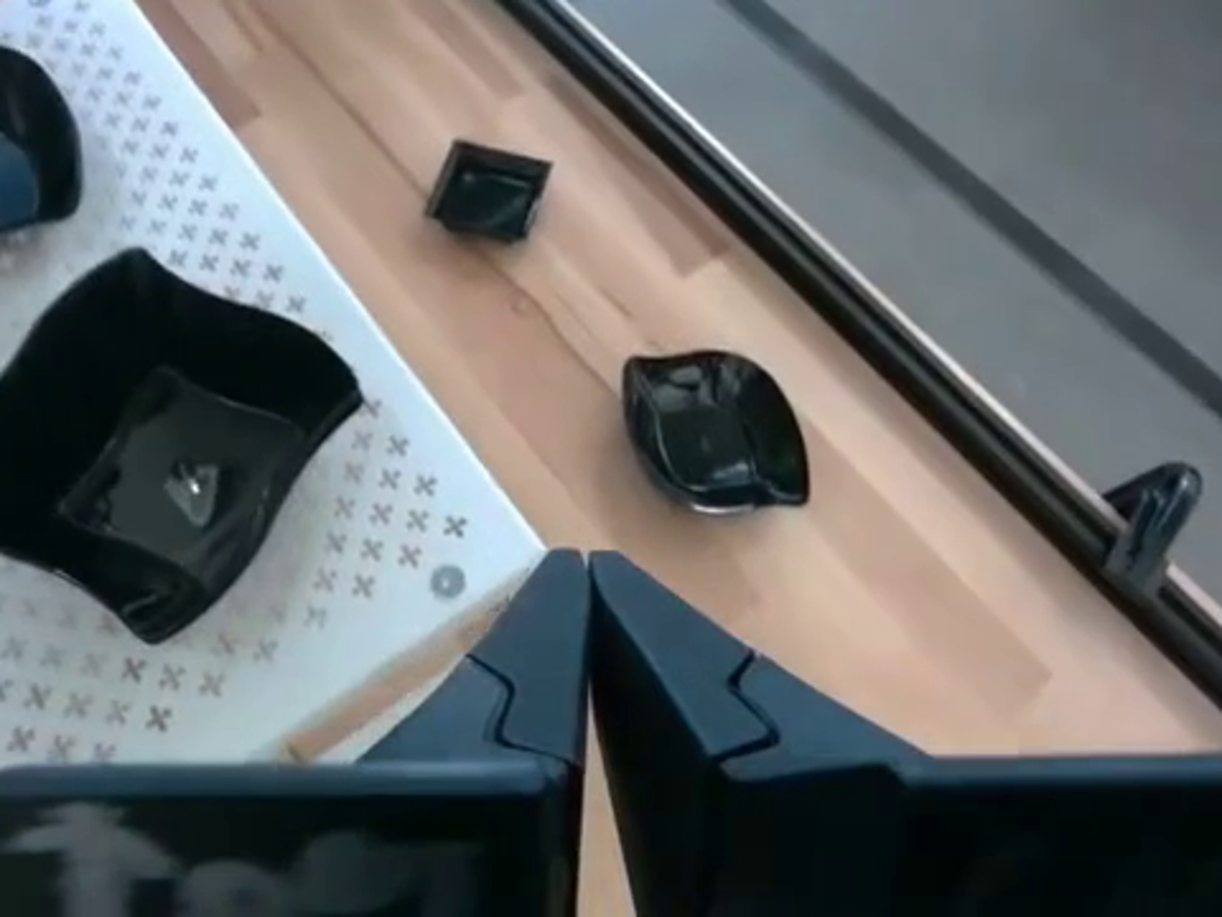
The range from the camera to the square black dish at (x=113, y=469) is 0.24 m.
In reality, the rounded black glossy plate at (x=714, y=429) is 0.08 m wide.
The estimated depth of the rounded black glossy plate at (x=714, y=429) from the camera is 0.41 m.
